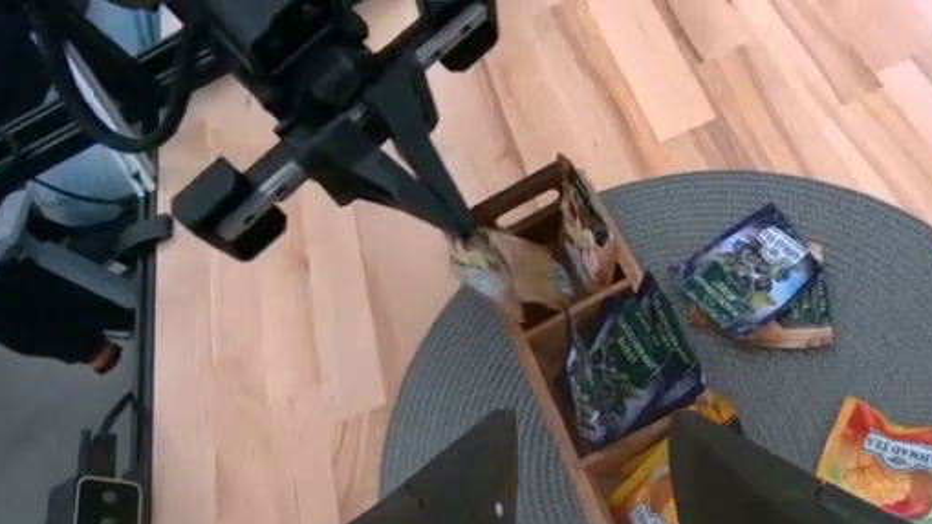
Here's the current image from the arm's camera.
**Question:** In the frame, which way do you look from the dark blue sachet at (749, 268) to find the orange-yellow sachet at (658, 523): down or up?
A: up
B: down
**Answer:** B: down

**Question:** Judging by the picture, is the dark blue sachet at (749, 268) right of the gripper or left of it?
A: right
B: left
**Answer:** A: right

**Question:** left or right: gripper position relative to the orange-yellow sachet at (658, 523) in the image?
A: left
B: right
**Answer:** A: left

